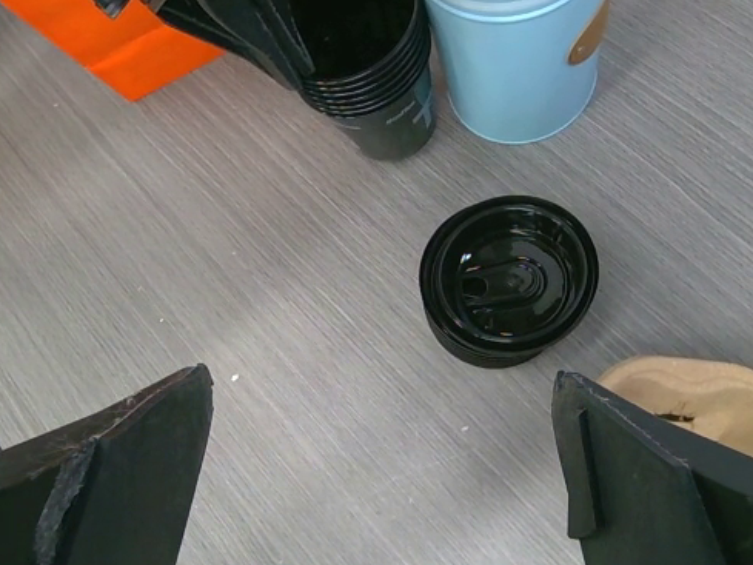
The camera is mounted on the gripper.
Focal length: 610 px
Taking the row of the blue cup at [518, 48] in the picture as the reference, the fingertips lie below it.
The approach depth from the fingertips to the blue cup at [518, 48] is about 9.2 inches.
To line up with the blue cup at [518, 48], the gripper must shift right.
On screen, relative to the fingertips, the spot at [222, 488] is lower.
